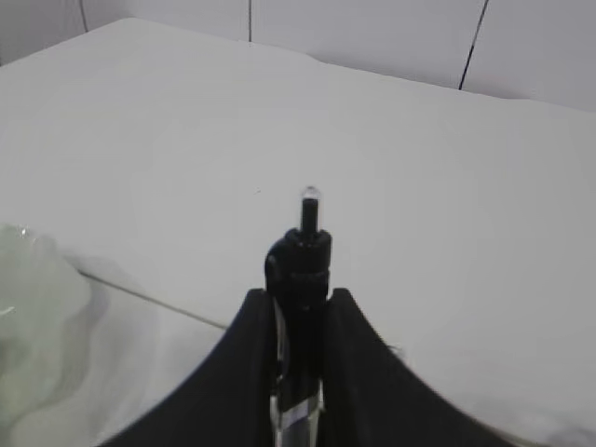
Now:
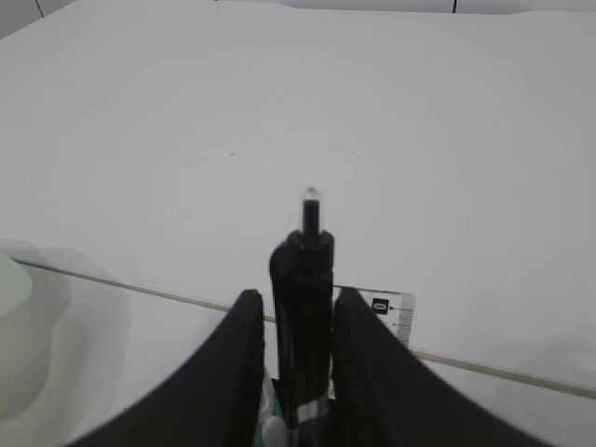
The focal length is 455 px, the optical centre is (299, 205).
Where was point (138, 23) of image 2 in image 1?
[176, 54]
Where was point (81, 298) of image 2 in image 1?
[117, 306]
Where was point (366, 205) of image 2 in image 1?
[365, 258]
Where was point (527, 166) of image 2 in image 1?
[504, 243]
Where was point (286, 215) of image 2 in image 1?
hidden
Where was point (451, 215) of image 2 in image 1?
[435, 278]
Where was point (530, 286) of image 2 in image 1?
[492, 348]
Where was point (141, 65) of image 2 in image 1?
[177, 96]
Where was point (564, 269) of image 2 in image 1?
[522, 338]
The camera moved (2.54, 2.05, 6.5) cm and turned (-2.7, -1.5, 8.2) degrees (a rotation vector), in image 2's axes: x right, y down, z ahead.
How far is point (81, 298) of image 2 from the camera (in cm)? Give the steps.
Same point in image 1: (117, 306)
Lens distortion: small
With the camera's turn undone = (117, 306) rotated by (2.7, 1.5, -8.2) degrees = (147, 306)
Shift in x = 147 - 81 = 66 px
Pixels from centre = 147 - 299 = -152 px
Depth = (focal length * move right - pixels from centre * move ahead) / shift = (455 * 2.54 - (-152) * 6.5) / 66 = (1155.7 - (-988)) / 66 = 2143.7 / 66 = 32.5 cm
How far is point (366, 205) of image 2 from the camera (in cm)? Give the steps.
Same point in image 1: (365, 258)
Lens distortion: small
With the camera's turn undone = (365, 258) rotated by (2.7, 1.5, -8.2) degrees = (382, 226)
Shift in y = 226 - 205 = 21 px
Pixels from centre = 226 - 205 = 21 px
Depth = (focal length * move down - pixels from centre * move ahead) / shift = (455 * 2.05 - 21 * 6.5) / 21 = (932.75 - 136.5) / 21 = 796.25 / 21 = 37.9 cm
